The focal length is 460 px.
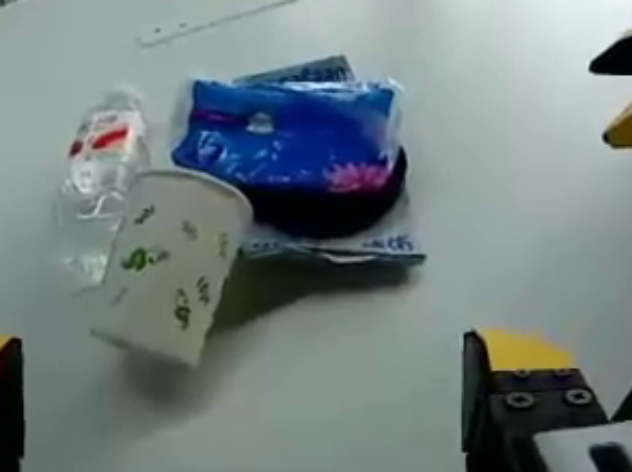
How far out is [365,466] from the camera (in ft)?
0.603

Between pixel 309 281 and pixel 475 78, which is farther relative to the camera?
pixel 475 78

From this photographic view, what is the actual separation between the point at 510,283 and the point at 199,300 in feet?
0.551

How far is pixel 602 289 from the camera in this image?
9.11 inches

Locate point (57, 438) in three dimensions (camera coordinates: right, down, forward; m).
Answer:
(-0.122, 0.110, 0.187)

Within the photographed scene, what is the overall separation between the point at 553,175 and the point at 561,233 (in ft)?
0.186

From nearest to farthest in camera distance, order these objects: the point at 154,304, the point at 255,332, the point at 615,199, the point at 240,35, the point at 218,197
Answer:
the point at 154,304
the point at 218,197
the point at 255,332
the point at 615,199
the point at 240,35

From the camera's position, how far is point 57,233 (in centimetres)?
28.3

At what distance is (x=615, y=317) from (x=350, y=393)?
15.6 cm

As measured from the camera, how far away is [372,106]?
10.51 inches

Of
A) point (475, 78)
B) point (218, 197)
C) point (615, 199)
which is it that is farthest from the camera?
point (475, 78)

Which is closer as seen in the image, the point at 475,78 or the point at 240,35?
the point at 475,78

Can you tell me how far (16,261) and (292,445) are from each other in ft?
0.721

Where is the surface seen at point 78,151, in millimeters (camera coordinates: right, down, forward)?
(-150, -49, 257)

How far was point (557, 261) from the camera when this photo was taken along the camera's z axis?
0.249m

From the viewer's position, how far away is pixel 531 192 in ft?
0.947

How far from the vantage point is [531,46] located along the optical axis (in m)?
0.438

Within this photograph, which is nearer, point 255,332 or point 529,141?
point 255,332

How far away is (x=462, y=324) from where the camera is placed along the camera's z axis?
0.229 m

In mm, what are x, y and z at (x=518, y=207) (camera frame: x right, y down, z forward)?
(135, -13, 281)

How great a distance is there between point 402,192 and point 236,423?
16.8 cm

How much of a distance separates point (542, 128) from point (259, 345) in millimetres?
278

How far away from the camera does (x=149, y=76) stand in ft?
1.424
